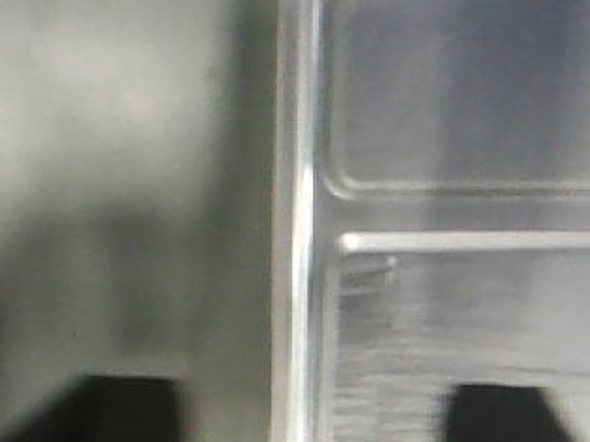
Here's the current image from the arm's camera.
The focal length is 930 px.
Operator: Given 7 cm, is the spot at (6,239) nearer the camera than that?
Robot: No
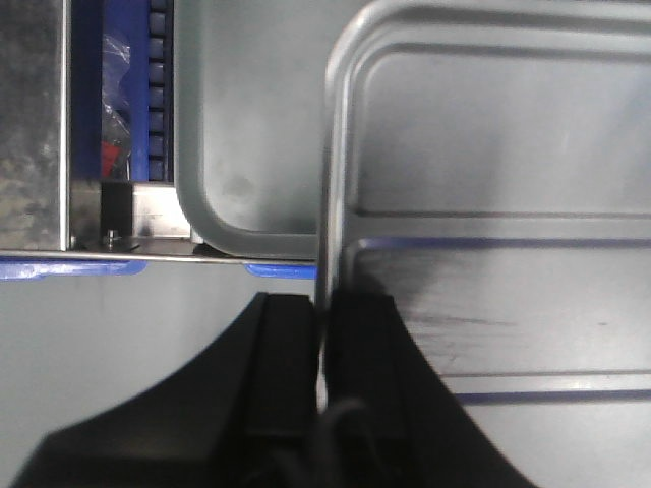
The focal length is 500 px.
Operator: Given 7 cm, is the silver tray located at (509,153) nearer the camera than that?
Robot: No
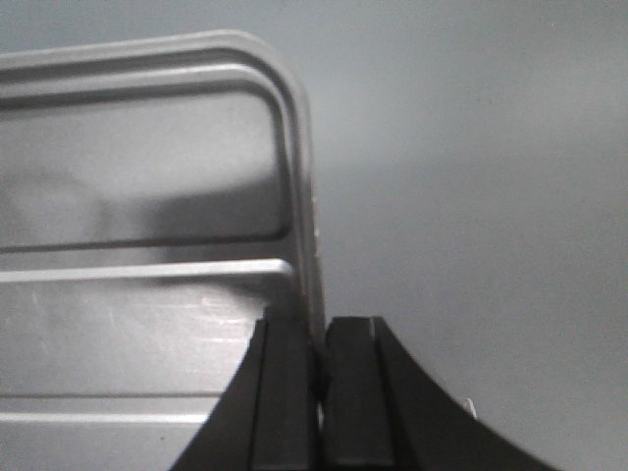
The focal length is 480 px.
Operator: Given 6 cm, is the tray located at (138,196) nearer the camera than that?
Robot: No
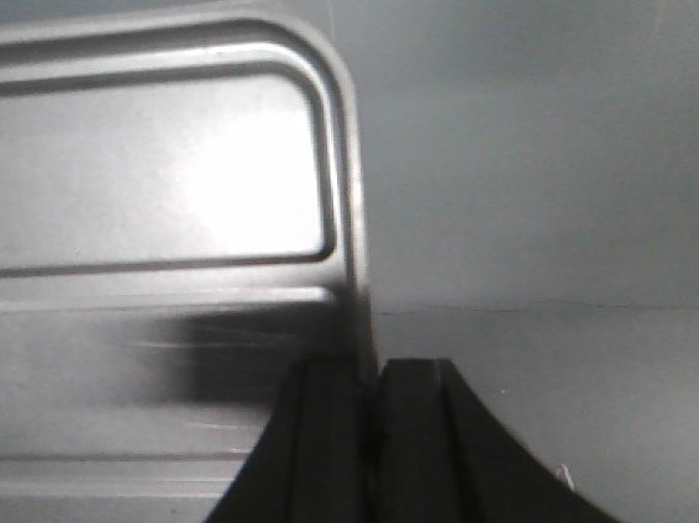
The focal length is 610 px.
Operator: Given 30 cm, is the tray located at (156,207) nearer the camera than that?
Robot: Yes
